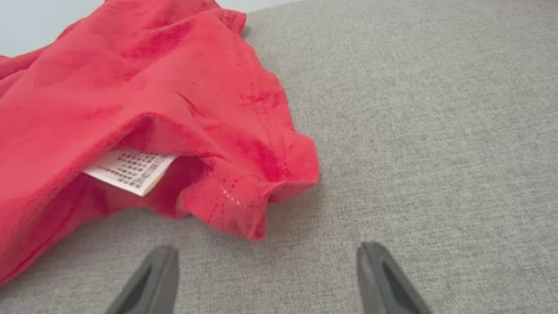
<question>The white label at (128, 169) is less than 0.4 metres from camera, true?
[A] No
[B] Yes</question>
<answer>B</answer>
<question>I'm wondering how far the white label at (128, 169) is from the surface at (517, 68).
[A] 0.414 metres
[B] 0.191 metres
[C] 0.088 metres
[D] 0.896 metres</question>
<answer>B</answer>
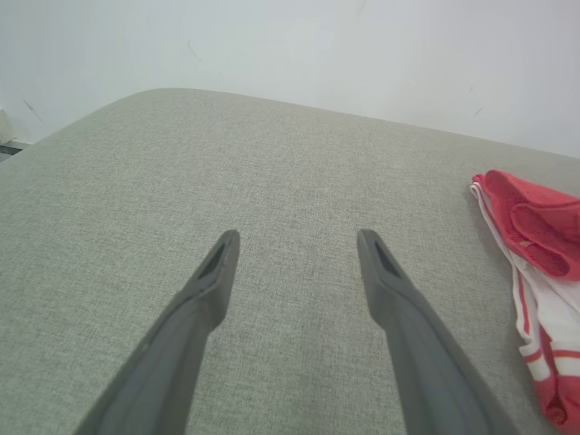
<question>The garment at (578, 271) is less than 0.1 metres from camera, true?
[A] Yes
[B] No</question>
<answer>B</answer>
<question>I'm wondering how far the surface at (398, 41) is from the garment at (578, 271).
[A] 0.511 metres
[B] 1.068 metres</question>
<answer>A</answer>
